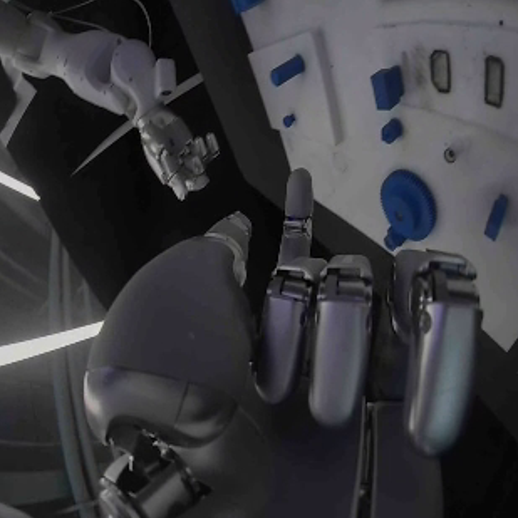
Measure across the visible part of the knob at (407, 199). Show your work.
Real size ≈ 5.9 cm
Edges: (398, 169), (419, 240)
Size in the image = sqrt((419 - 398)^2 + (240 - 169)^2) = 74 px
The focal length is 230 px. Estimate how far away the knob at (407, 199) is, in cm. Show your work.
Distance = focal length * real size / size in the image = 230 * 5.9 / 74 = 18.3 cm
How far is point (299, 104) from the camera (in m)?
0.270
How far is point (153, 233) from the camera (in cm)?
103.9
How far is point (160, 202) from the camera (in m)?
1.023
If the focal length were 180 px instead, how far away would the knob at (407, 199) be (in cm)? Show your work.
Distance = focal length * real size / size in the image = 180 * 5.9 / 74 = 14.4 cm
